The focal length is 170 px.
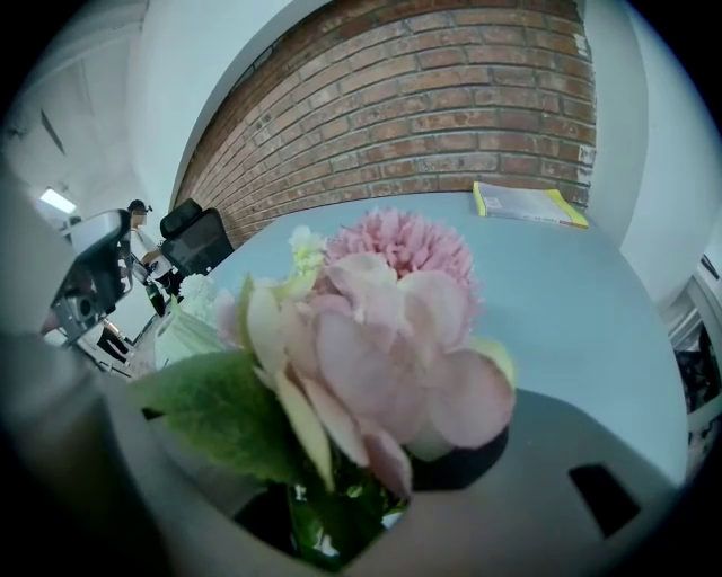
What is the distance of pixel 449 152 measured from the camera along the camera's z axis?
37.4 centimetres

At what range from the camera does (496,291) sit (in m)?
0.18

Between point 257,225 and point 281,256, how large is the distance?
83.3 cm

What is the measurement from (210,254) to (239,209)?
1.307 feet

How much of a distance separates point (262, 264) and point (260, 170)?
617mm

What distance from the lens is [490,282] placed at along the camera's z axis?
19.3cm

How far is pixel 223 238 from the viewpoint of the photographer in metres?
1.04

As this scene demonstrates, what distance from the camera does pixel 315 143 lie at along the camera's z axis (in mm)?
511

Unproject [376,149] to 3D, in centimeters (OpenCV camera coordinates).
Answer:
(5.5, -42.3, 45.5)

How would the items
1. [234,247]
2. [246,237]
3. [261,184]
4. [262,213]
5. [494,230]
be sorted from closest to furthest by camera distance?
[494,230] → [261,184] → [262,213] → [246,237] → [234,247]

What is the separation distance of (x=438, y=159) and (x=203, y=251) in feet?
4.86

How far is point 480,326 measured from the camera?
160 mm

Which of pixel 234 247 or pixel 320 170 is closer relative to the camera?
pixel 320 170

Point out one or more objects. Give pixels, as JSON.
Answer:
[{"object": "pink flowers", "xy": [384, 338]}]

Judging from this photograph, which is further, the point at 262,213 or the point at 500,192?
the point at 262,213

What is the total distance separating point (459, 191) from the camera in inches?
17.16

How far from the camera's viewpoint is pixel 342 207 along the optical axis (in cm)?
59.7

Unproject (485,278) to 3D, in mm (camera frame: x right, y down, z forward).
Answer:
(172, -6, 200)
